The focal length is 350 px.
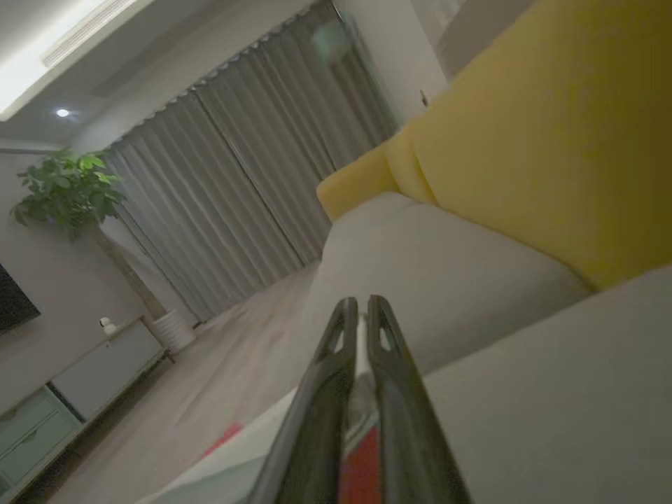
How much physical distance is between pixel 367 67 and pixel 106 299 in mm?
3080

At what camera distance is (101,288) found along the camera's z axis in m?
2.985

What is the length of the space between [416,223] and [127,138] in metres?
3.505

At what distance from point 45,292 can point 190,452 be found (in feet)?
6.613

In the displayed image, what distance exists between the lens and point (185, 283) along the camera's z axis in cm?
387.1

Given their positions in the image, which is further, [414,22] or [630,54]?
[414,22]

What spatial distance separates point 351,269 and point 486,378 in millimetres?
705

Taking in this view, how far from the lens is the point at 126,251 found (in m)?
3.443

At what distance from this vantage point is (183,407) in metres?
1.835

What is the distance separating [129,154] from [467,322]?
3956 mm

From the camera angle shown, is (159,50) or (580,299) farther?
(159,50)

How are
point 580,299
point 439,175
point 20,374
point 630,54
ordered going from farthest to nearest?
point 20,374 → point 439,175 → point 580,299 → point 630,54

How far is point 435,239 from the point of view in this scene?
0.860m

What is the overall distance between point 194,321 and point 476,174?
3770 mm

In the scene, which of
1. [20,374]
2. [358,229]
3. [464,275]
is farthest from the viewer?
[20,374]

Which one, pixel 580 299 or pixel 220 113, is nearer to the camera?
pixel 580 299

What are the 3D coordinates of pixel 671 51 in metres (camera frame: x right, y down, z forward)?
(0.334, -0.202, 0.322)

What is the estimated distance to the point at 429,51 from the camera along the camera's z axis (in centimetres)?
162.1

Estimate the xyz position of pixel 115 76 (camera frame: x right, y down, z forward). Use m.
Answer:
(-1.912, -1.524, 3.202)

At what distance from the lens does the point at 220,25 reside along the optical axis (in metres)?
3.268

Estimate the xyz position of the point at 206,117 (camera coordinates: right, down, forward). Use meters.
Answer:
(-1.234, -1.288, 3.505)

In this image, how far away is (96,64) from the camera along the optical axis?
114.92 inches

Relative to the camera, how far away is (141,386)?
2.799 metres
